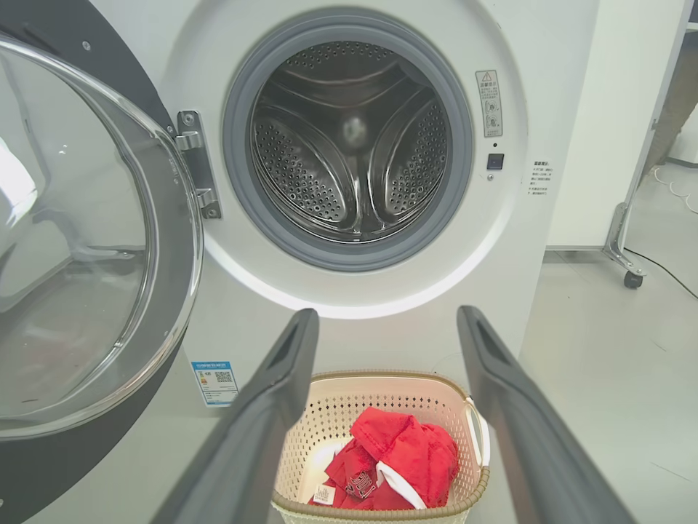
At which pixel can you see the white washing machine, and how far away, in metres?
(367, 306), 0.539 metres

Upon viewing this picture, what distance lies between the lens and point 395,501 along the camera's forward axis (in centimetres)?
40.4

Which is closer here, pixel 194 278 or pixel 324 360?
pixel 194 278

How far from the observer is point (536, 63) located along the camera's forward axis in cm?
39.0

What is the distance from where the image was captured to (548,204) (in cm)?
46.0

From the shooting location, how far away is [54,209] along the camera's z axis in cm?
28.5

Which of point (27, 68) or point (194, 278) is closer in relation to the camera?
point (27, 68)

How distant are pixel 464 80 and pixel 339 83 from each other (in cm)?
16.1

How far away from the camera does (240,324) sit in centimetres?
55.2

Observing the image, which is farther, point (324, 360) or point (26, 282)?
point (324, 360)

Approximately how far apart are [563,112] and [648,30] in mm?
790

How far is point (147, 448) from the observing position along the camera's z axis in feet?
1.72

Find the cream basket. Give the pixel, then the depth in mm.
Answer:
[352,396], 551 mm

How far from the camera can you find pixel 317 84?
47.6 cm

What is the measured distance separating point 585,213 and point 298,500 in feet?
3.78

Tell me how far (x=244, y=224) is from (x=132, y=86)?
7.78 inches

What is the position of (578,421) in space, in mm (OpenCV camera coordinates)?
(467, 324, 662)

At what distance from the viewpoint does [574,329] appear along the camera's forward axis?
945mm

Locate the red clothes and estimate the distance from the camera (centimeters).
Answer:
[403, 458], 42.5 centimeters

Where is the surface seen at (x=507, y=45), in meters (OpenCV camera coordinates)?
(0.178, -0.242, 0.387)
